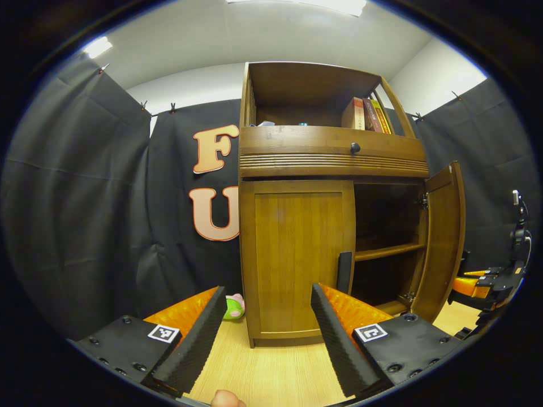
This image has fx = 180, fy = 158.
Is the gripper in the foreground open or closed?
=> Open
Which one is closer to the lens, the shelf at (x=386, y=251) or point (x=321, y=110), in this image?
=> shelf at (x=386, y=251)
Estimate, in the real 3D scene, the distance from the shelf at (x=386, y=251) to point (x=352, y=81). Measure in cm.
=> 81.9
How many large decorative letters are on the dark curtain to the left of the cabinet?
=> There are two large letters on the curtain.
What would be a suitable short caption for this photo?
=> Gripper facing a wooden cabinet
Give the depth of the cabinet at (x=330, y=152) relative to the camera. Measure in cm.
=> 41.9
